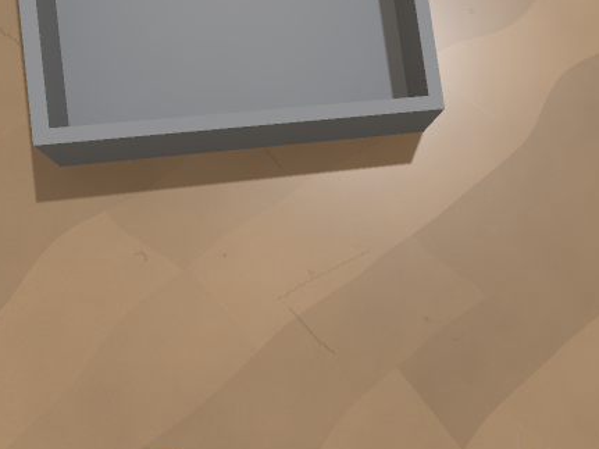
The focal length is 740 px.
the spot at pixel (50,349) range from camera - 22.4 cm
the tray seen at (221,25) depth estimate - 23.6 cm
true distance the spot at pixel (235,295) to the tray seen at (221,25) - 8.4 cm
the spot at pixel (128,182)–the spot at pixel (178,370) distance - 5.9 cm
depth to the spot at pixel (178,370) - 22.5 cm
depth to the spot at pixel (327,146) - 23.6 cm
